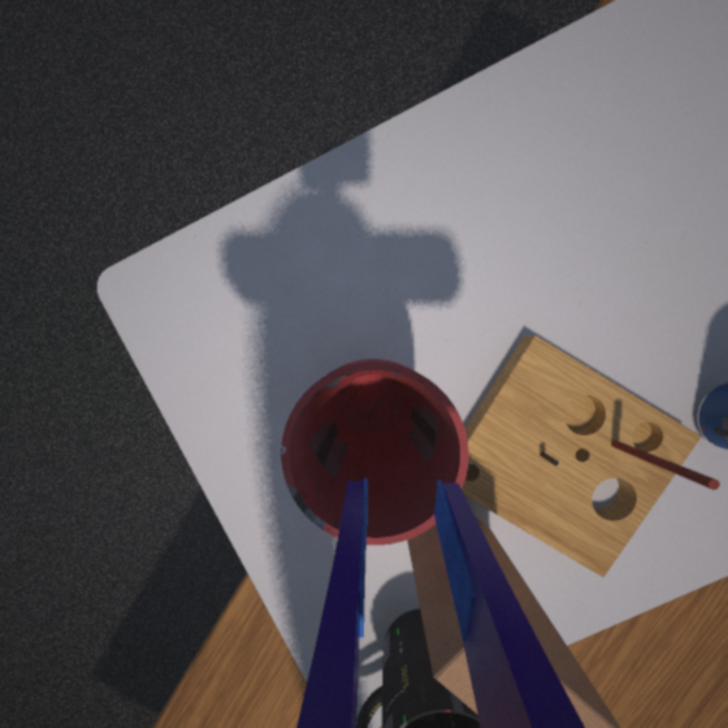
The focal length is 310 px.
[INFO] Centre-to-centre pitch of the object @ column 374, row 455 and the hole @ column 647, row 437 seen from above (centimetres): 20.6
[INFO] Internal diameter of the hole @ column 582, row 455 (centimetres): 1.1
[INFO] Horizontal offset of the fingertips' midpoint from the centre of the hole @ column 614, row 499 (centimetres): 18.7
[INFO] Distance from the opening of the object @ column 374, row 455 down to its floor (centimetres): 11.3
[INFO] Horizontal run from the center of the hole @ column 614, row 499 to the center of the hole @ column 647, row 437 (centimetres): 5.3
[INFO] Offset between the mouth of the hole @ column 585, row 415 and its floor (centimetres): 1.1
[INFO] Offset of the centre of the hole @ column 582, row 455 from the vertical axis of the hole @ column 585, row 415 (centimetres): 3.0
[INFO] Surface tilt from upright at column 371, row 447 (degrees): 13
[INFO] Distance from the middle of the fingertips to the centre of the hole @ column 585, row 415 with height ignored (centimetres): 15.0
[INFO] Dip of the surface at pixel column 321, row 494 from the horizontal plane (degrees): 89
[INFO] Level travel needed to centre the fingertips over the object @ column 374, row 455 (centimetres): 0.9
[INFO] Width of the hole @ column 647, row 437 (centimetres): 2.3
